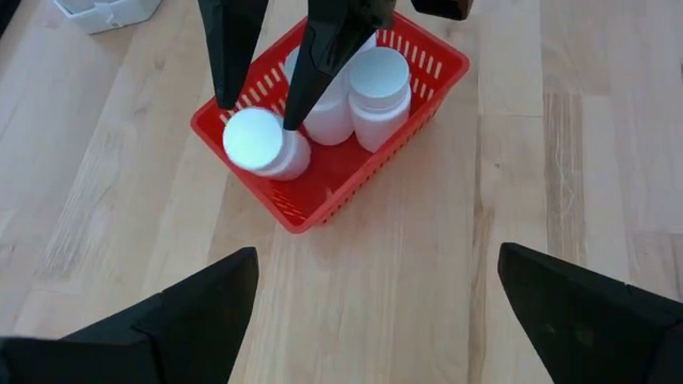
Operator: Is the red basket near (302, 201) within 40 millimeters of the gripper's line of approach?
Robot: no
Operator: How far does the bottle near (380, 69) sit from the gripper fingertips? [mm] No need to be exact. Reply in plain English.
Robot: I'd put it at 127 millimeters.
Operator: Would the hand remain short of the red basket following a 300 millimeters forward move along its axis?
Robot: no
